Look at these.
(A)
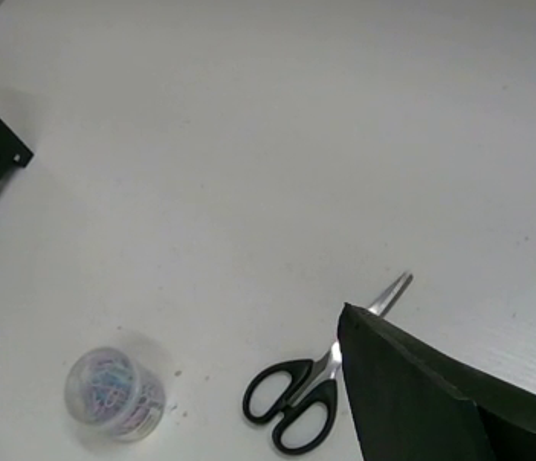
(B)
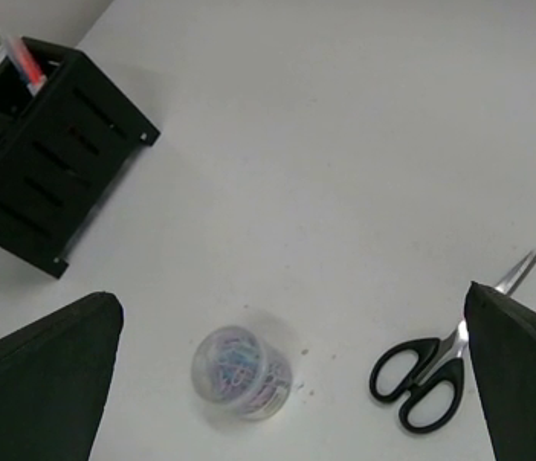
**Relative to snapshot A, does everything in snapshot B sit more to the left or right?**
right

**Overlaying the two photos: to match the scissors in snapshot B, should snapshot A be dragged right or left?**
right

